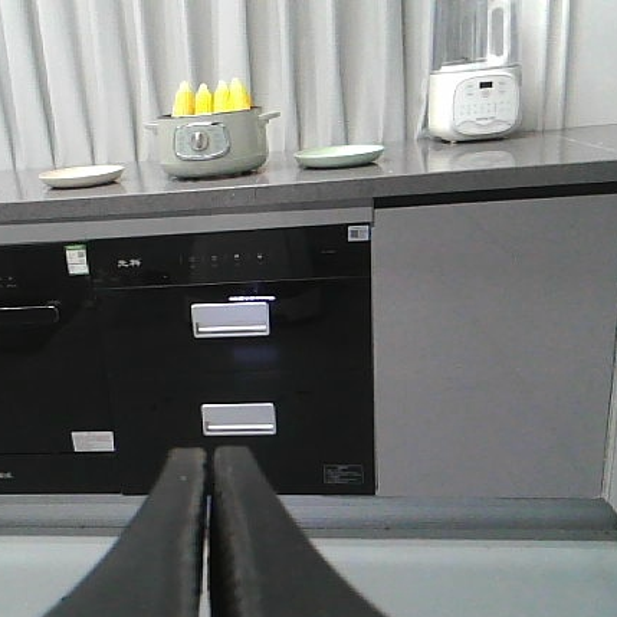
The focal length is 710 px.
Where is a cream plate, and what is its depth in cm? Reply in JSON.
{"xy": [79, 176], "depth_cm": 156.9}
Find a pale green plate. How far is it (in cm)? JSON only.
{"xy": [340, 157], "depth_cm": 147.6}
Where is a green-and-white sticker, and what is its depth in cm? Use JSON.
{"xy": [78, 259], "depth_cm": 150.0}
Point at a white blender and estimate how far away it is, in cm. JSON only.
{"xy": [473, 79], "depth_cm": 165.4}
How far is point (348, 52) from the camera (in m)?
1.872
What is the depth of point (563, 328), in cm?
141.0
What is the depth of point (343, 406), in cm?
153.6
